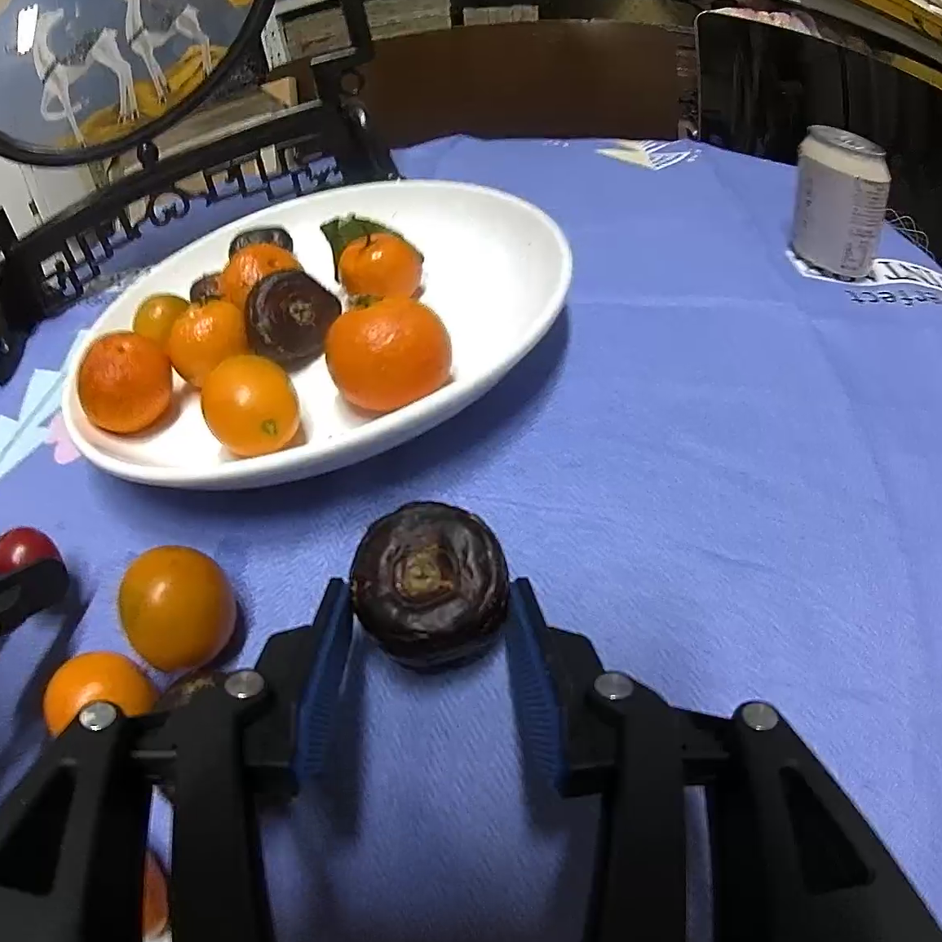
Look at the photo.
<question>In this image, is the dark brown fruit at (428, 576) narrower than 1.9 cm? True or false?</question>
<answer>false</answer>
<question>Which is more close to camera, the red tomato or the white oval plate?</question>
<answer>red tomato</answer>
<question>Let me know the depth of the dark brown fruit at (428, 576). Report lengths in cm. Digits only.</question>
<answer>11.7</answer>
